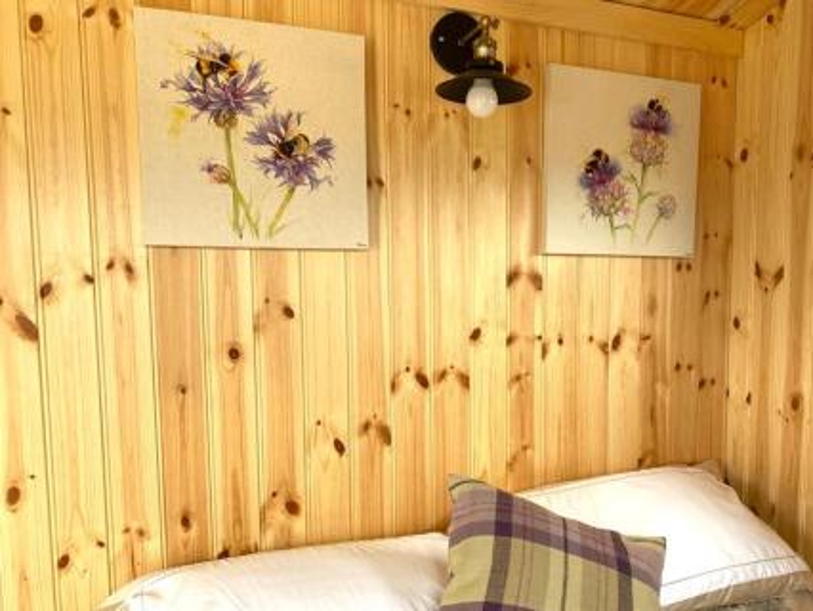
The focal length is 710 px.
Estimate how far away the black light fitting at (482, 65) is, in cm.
138.6
